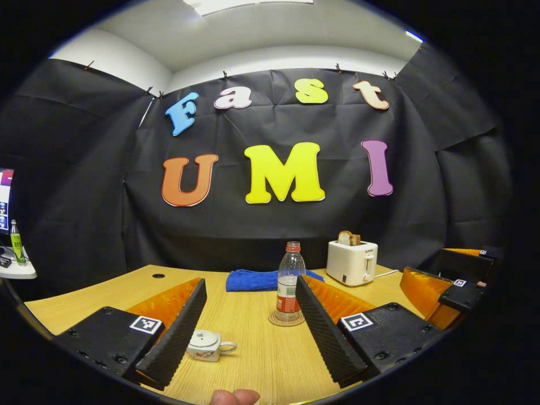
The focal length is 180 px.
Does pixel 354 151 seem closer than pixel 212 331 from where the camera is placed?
No

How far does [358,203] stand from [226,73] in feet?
4.281

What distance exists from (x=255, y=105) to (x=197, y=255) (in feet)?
3.114

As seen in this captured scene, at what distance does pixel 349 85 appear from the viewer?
78.8 centimetres

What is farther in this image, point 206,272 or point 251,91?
point 251,91

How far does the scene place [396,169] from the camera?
0.698m

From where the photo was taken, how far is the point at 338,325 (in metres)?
0.066

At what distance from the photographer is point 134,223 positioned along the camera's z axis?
780mm

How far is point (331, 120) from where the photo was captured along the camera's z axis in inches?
31.51

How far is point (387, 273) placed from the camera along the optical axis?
0.560m

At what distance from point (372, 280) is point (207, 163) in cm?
93.6

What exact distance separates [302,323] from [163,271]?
25.44 inches

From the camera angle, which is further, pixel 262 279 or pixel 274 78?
pixel 274 78

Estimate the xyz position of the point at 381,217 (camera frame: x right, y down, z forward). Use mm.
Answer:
(524, 79, 710)

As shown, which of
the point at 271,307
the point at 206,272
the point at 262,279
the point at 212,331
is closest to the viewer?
the point at 212,331

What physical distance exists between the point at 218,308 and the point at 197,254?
1.338 ft

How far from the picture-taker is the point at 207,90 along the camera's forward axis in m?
0.918

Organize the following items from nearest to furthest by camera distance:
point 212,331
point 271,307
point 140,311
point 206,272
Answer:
point 140,311, point 212,331, point 271,307, point 206,272

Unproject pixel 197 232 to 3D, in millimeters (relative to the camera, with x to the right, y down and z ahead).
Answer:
(-332, 154, 756)

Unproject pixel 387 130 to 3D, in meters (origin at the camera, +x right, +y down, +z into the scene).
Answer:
(0.637, -0.433, 0.721)

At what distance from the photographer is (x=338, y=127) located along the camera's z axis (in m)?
0.789

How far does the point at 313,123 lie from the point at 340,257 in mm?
717

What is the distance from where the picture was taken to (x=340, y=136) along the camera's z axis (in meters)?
0.780
